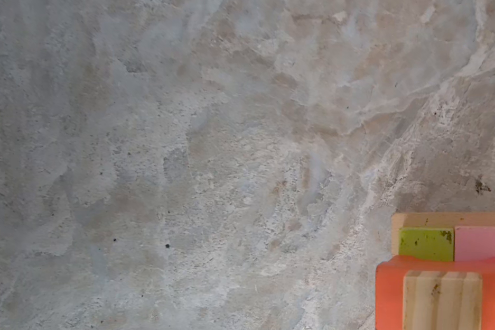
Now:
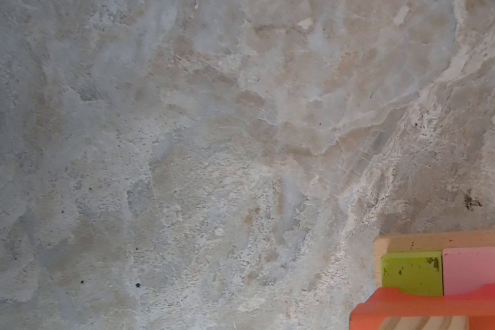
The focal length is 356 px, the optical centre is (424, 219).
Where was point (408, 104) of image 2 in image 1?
[429, 95]
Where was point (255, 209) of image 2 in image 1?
[282, 182]
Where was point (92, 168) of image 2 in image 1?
[132, 135]
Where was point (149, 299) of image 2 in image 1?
[177, 259]
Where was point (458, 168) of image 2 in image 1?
[471, 155]
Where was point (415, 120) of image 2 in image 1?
[434, 110]
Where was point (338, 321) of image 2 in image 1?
[353, 289]
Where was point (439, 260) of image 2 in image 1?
[451, 234]
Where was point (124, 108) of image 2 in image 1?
[167, 82]
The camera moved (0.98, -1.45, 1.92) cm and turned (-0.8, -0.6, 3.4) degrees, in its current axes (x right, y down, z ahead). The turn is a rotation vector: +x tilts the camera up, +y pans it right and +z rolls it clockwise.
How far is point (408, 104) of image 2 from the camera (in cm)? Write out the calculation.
Match in image 1: (429, 95)
Lens distortion: small, but non-square pixels can throw off triangulation
Estimated depth ~ 19.6 cm
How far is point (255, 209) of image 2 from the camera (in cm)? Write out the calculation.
Match in image 1: (282, 182)
Lens distortion: small
With the camera's turn undone = (282, 182) rotated by (0.8, 0.6, -3.4) degrees = (284, 185)
Shift in x = 284 - 255 = 29 px
Pixels from centre = 284 - 424 = -140 px
Depth = (focal length * move right - pixels from centre * move ahead) / shift = (356 * 0.98 - (-140) * 1.92) / 29 = (348.88 - (-268.8)) / 29 = 617.68 / 29 = 21.3 cm
